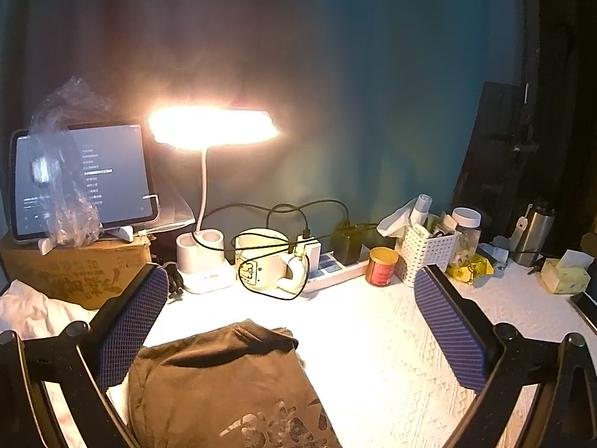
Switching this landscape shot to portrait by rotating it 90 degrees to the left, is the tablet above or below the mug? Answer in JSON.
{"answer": "below"}
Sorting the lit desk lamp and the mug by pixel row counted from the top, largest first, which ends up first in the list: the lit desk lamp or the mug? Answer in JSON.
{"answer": "the mug"}
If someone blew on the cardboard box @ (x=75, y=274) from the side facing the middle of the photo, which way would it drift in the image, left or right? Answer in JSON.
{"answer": "left"}
